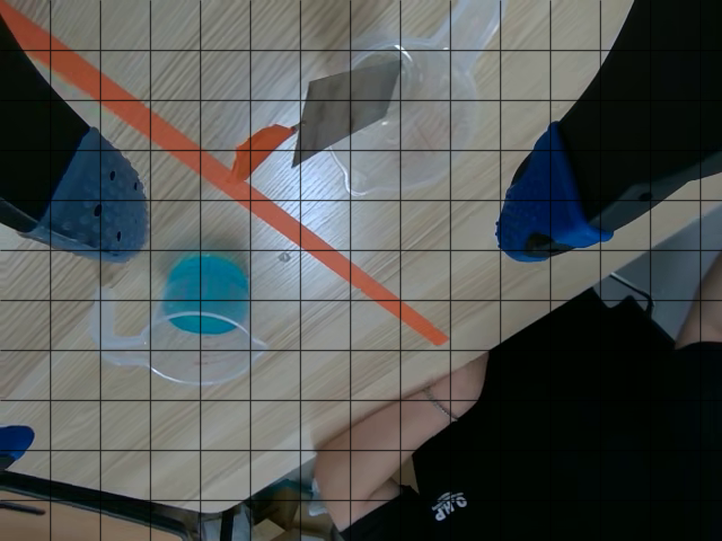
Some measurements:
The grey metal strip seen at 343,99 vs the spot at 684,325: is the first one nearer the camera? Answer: yes
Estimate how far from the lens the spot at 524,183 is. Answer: 10.4cm
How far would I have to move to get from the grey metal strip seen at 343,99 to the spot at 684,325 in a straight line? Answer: 55.3cm
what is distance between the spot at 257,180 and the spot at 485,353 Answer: 39.8cm
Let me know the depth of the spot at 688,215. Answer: 47.3cm
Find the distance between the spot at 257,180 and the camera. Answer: 36.8cm
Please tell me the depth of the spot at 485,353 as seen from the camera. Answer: 60.3cm
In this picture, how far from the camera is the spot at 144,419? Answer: 55.4cm
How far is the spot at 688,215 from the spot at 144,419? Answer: 67.7cm
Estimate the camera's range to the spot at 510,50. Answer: 33.2cm
